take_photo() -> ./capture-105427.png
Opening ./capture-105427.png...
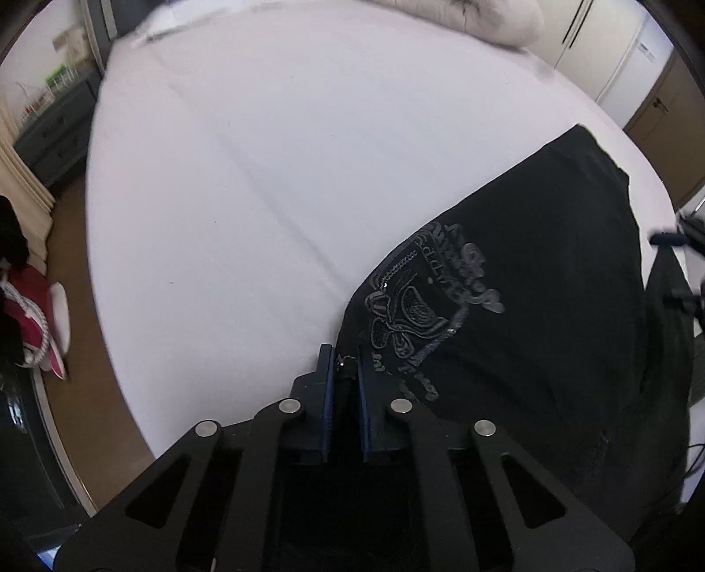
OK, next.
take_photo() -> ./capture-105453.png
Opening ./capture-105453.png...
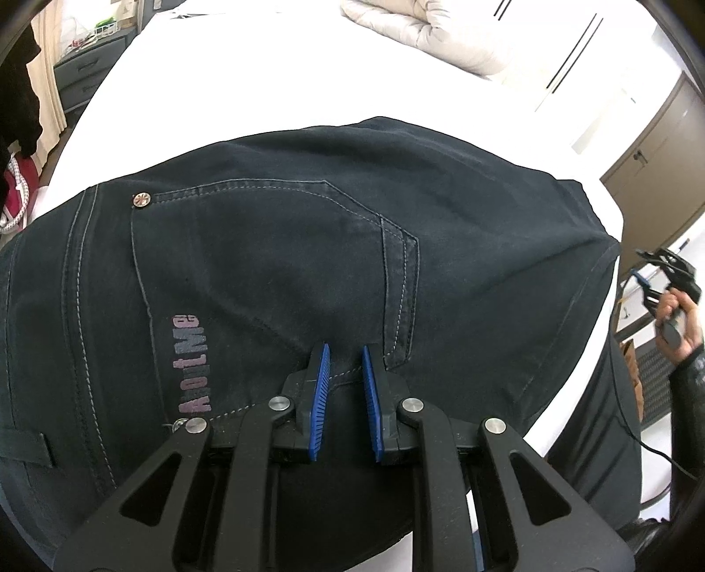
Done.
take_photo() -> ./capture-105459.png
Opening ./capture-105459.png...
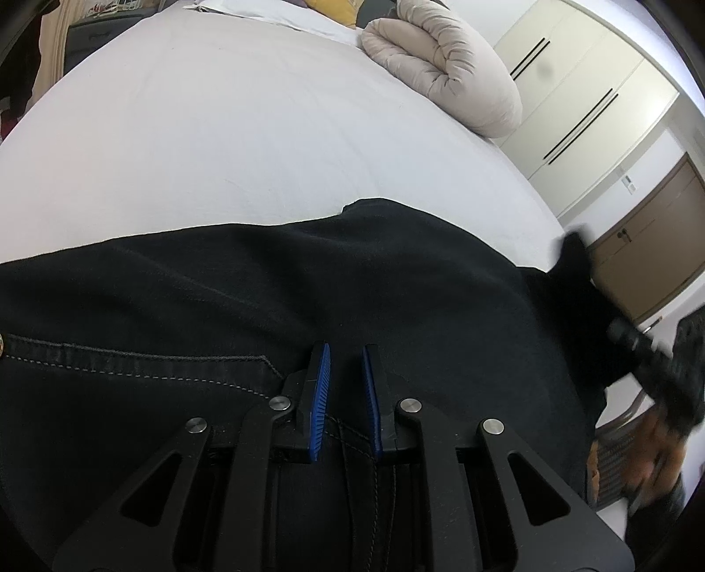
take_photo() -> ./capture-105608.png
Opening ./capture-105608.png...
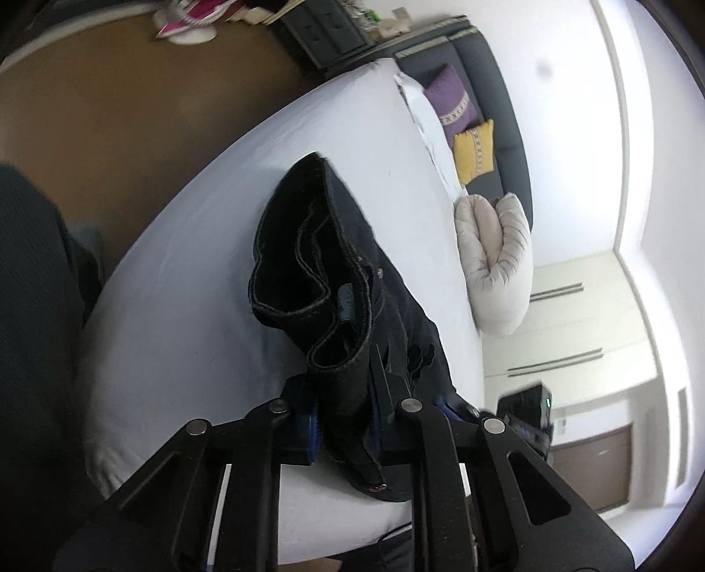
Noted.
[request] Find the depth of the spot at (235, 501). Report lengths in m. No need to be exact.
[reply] Roughly 0.04m from the viewpoint.
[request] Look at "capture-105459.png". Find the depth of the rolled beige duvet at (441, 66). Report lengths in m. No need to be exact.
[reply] The depth is 0.85m.
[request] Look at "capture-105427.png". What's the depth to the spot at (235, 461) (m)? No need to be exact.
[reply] 0.06m.
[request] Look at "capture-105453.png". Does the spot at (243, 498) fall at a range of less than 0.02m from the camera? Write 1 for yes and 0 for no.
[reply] 0
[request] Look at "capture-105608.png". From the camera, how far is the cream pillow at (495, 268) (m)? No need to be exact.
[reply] 1.40m from the camera.
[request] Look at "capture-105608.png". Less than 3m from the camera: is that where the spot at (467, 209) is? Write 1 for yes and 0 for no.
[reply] 1
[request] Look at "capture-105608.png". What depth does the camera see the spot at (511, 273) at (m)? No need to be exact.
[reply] Approximately 1.31m.
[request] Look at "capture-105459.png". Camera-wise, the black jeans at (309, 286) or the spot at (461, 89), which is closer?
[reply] The black jeans at (309, 286) are nearer.
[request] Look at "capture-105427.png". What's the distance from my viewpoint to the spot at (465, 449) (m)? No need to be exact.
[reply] 0.06m from the camera.
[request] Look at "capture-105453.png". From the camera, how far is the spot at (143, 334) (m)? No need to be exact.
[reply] The depth is 0.10m.
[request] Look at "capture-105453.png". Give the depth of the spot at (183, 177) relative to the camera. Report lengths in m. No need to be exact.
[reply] Close to 0.13m.
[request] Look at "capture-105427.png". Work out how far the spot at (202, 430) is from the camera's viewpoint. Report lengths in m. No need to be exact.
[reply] Maybe 0.06m.
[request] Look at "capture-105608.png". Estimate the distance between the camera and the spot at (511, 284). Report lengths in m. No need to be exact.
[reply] Somewhere near 1.29m.
